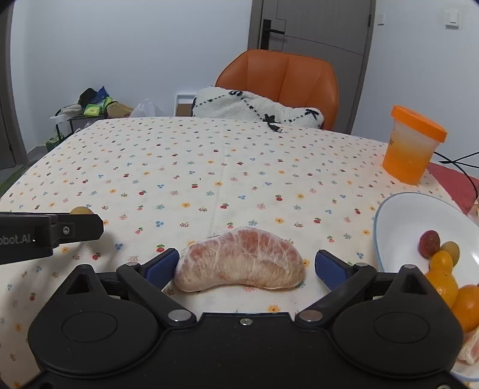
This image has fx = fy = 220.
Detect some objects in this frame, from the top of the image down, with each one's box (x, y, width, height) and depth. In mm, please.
1. gray door: [258, 0, 114, 133]; 1130 mm
2. orange leather chair: [216, 49, 123, 81]; 740 mm
3. white fluffy blanket: [192, 86, 132, 42]; 714 mm
4. white plastic bag: [129, 99, 34, 19]; 1291 mm
5. orange plastic cup: [382, 106, 65, 79]; 245 mm

